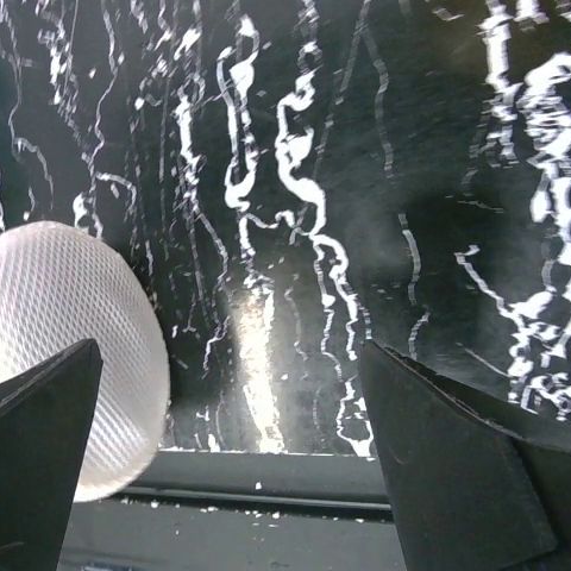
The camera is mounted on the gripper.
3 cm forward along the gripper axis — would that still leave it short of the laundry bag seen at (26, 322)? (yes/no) Yes
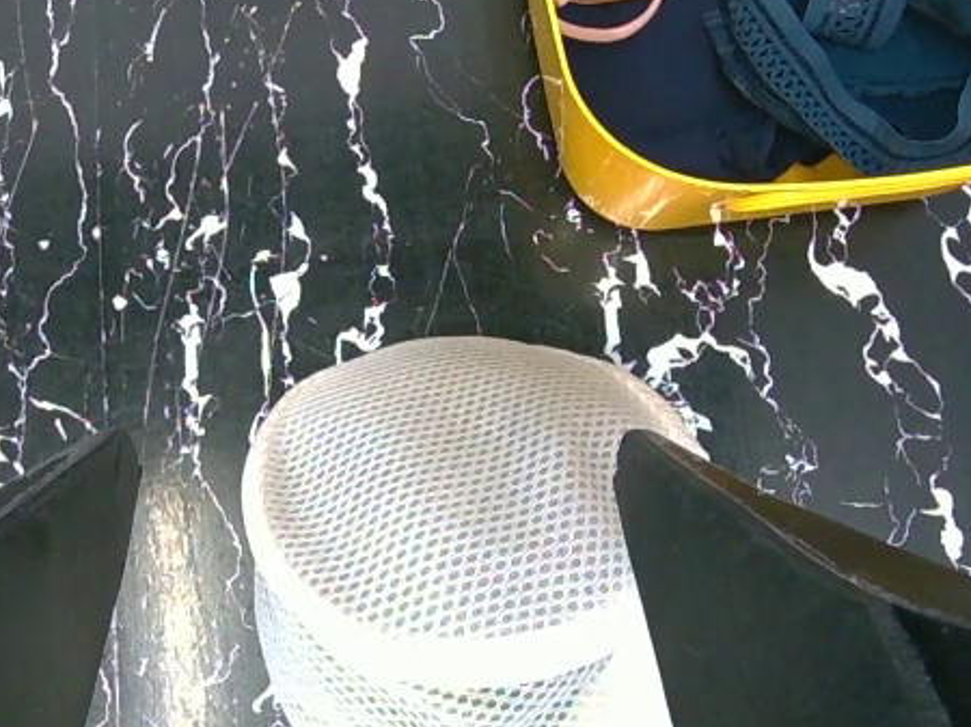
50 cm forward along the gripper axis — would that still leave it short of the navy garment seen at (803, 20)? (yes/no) No
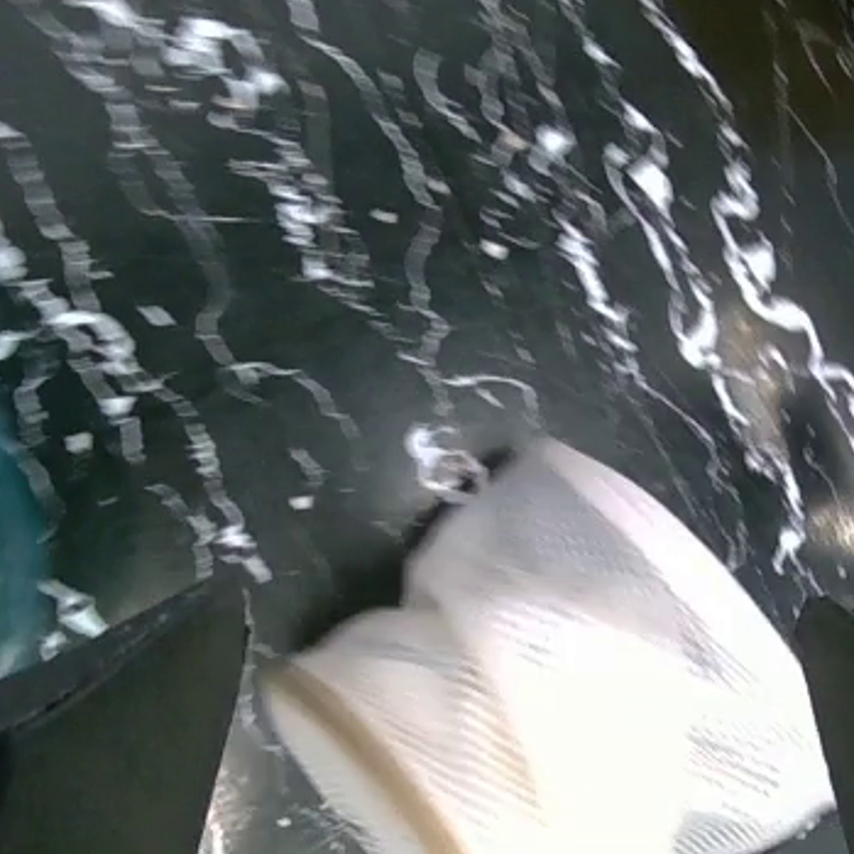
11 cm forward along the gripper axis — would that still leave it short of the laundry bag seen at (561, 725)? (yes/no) No
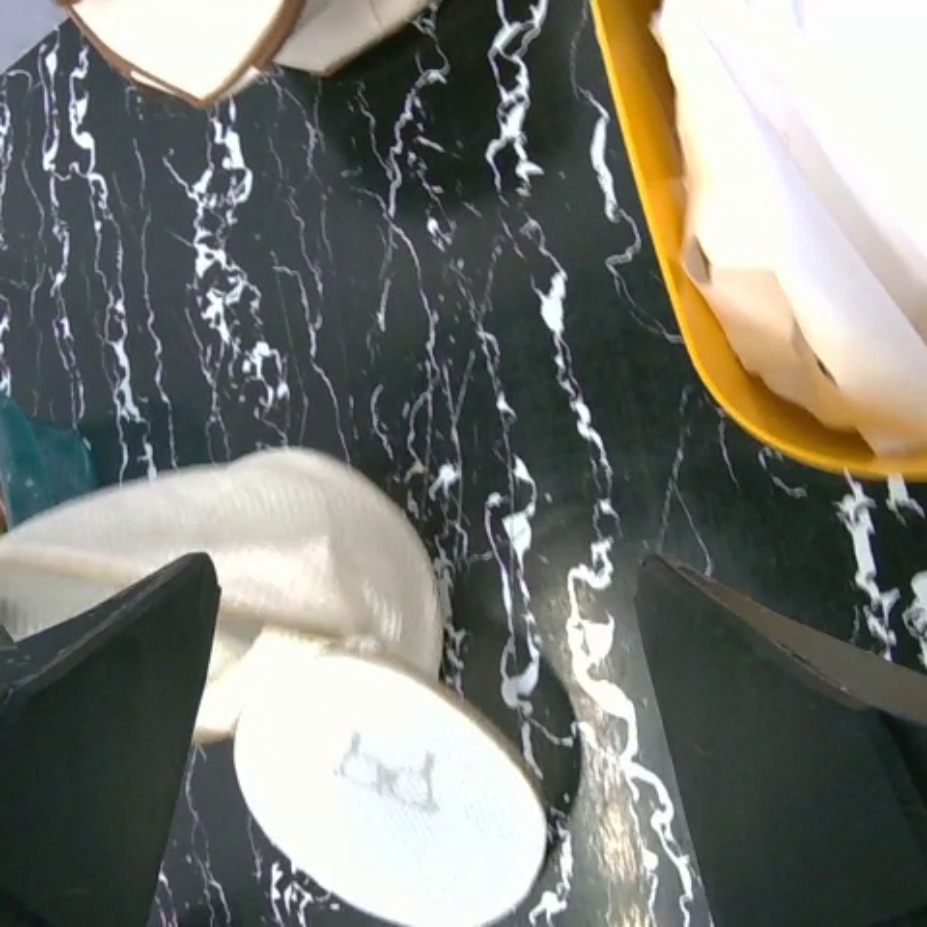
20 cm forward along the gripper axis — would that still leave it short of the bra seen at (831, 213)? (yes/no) No
